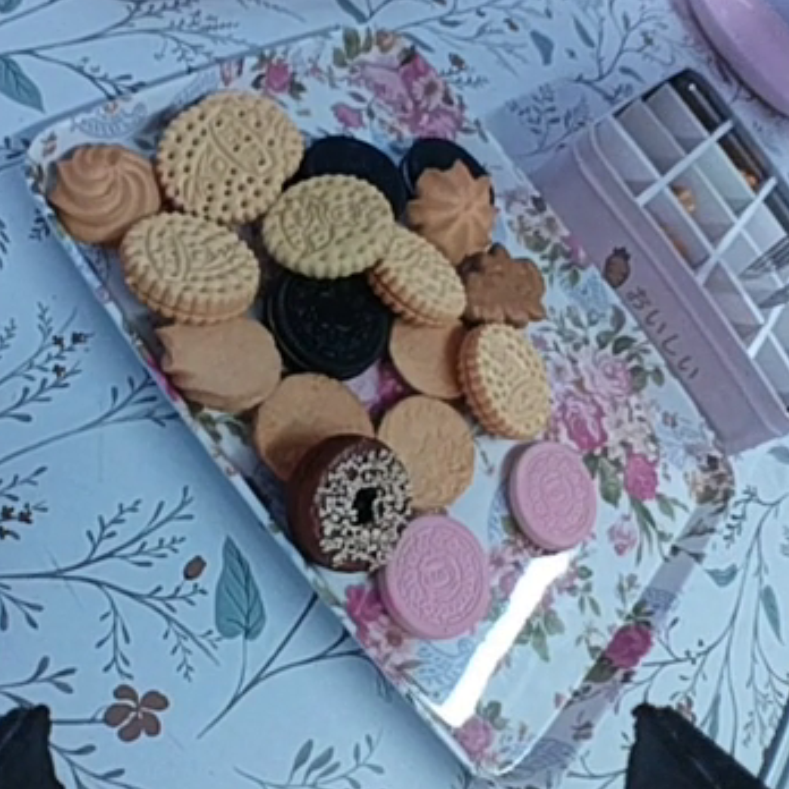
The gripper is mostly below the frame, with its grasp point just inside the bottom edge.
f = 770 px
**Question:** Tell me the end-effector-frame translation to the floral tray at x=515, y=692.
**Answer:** 6.4 centimetres right, 13.5 centimetres down, 12.4 centimetres forward

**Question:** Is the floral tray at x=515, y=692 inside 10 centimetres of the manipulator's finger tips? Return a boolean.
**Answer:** false

